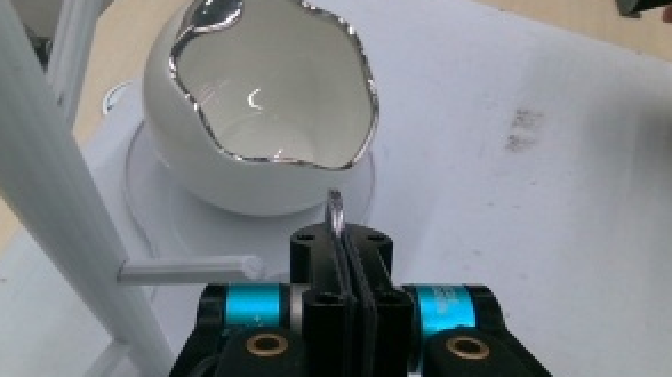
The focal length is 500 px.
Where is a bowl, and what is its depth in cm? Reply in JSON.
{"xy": [259, 85], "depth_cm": 32.2}
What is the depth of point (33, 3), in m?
1.373
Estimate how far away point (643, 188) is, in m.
0.369
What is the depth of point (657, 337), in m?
0.309
